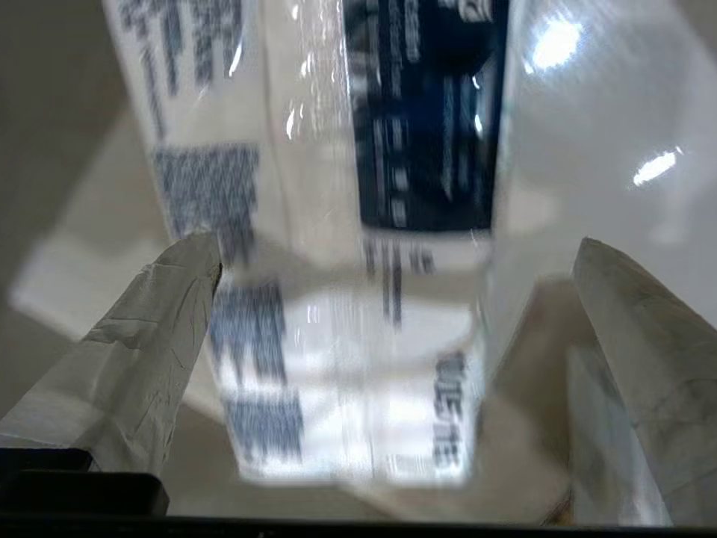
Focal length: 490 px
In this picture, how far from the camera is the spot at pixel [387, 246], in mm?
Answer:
The distance from the camera to the spot at pixel [387, 246] is 142 millimeters.
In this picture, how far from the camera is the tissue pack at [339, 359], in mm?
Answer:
The distance from the camera to the tissue pack at [339, 359] is 160 millimeters.
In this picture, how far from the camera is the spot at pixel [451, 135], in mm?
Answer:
The distance from the camera to the spot at pixel [451, 135] is 126 millimeters.
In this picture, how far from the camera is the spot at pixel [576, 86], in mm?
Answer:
The distance from the camera to the spot at pixel [576, 86] is 153 millimeters.
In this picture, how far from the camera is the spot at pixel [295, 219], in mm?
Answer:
The distance from the camera to the spot at pixel [295, 219] is 139 millimeters.
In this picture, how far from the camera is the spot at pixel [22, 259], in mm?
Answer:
The distance from the camera to the spot at pixel [22, 259] is 195 millimeters.
